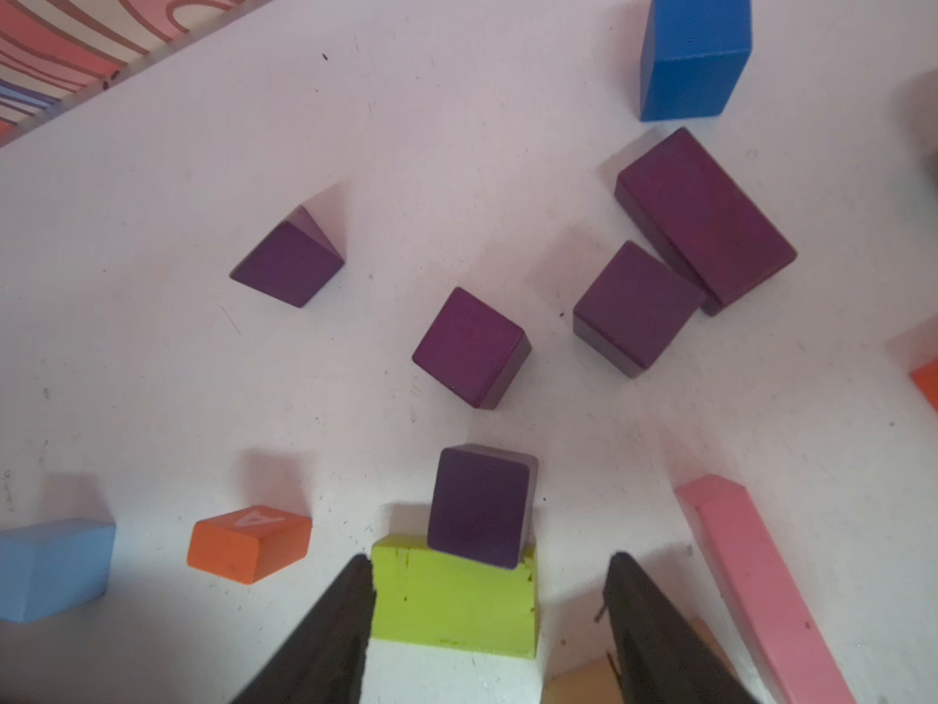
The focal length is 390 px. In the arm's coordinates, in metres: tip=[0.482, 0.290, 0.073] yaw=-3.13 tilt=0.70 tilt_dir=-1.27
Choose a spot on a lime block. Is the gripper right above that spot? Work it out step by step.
Lime block: pixel (450, 602)
Where the gripper would land: (513, 543)
Error right in the picture ≈ -0.025 m
Error up in the picture ≈ -0.023 m
Picture right, in the arm's axes = (cos(yaw), sin(yaw)) = (cos(-3.13), sin(-3.13)) = (-1.000, -0.012)
Picture up, in the arm's axes = (-sin(yaw), cos(yaw)) = (0.012, -1.000)
Move = error right × picture right + error up × picture up = -0.025 × (-1.000, -0.012) + (-0.023) × (0.012, -1.000) = (0.025, 0.023) m
New position = tip + move = (0.482, 0.290) + (0.025, 0.023) = (0.507, 0.313) m
Length of the move = √(0.025² + 0.023²) = 0.034 m
Lined up (within 0.02 m)? 0.034 ≥ 0.02, so no
